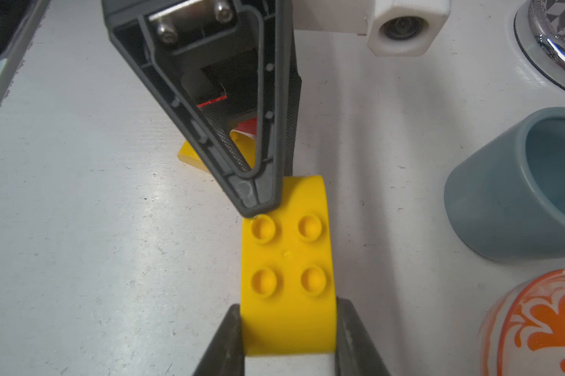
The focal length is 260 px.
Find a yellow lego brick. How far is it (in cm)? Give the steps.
Position in the image: (289, 302)
Edge pixels: (241, 267), (332, 263)
Apparent size = sqrt((332 - 241)^2 + (267 - 263)^2) = 91 px
Actual size ≈ 3.1 cm
Distance = focal length * actual size / apparent size = 260 * 3.1 / 91 = 8.9 cm
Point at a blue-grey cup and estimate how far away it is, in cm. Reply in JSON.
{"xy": [535, 197], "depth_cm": 13.1}
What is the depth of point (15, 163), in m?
0.206
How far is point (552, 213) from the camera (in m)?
0.128
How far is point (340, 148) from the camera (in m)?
0.221
